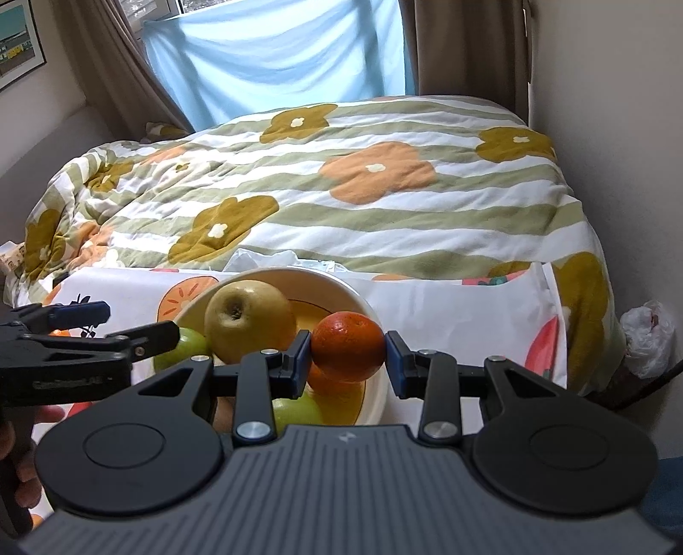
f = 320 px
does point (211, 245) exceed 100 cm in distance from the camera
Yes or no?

no

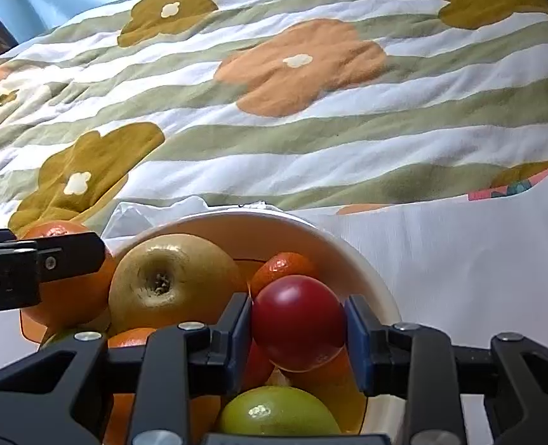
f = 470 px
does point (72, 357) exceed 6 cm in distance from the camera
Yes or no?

yes

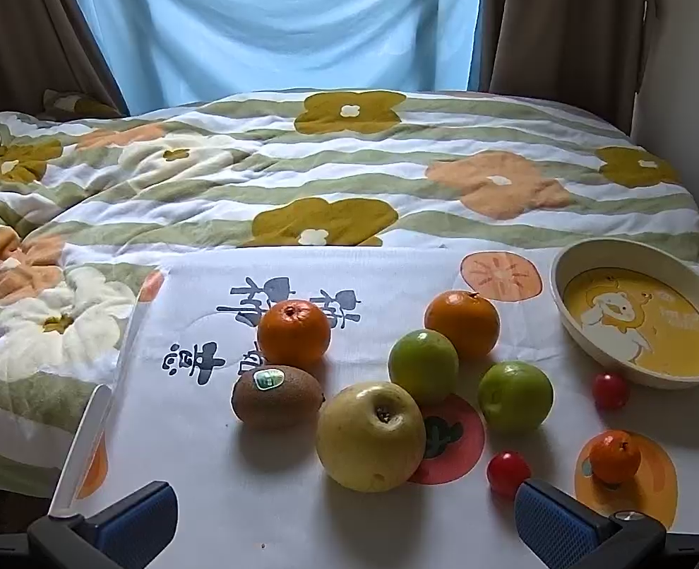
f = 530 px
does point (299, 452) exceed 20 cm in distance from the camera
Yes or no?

yes

